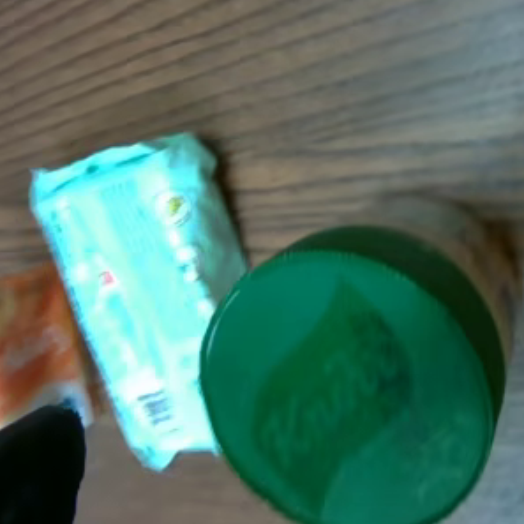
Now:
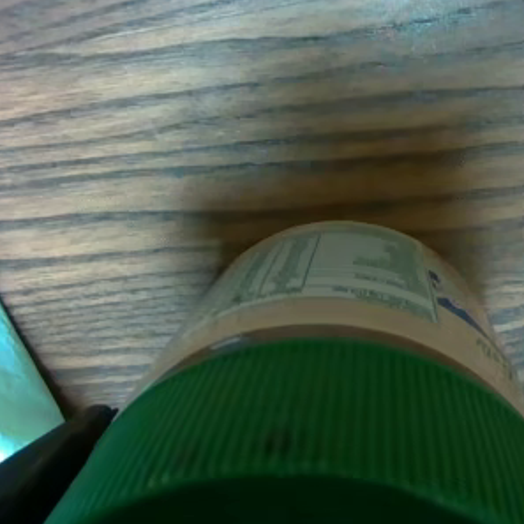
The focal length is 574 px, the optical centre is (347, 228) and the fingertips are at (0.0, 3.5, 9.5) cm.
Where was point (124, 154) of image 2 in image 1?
[340, 211]
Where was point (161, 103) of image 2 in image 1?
[367, 181]
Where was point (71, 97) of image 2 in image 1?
[312, 176]
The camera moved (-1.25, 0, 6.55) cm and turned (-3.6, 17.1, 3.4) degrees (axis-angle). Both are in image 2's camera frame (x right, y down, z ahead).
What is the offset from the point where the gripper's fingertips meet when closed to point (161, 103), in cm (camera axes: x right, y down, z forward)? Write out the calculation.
Match in image 1: (367, 181)
Lens distortion: small
Corrected for the turn = (367, 181) rotated by (3.6, -17.1, -3.4) degrees = (187, 146)
Disparity in y = 146 - 103 = 43 px
Pixels from centre = 146 - 228 = -82 px
Depth = (focal length * move down - pixels from centre * move ahead) / disparity = (574 * 0 - (-82) * 6.55) / 43 = (0 - (-537.1)) / 43 = 537.1 / 43 = 12.5 cm
Right of the camera = (x - centre x) * depth / focal length = (161 - 347) * 12.5 / 574 = -4.1 cm
Down from the camera = (y - centre y) * depth / focal length = (103 - 228) * 12.5 / 574 = -2.7 cm
Offset = (right, down, depth) - fingertips = (-4.1, -2.7, 12.5) - (0.0, 3.5, 9.5) = (-4.1, -6.2, 3.0) cm
Between the fingers? no
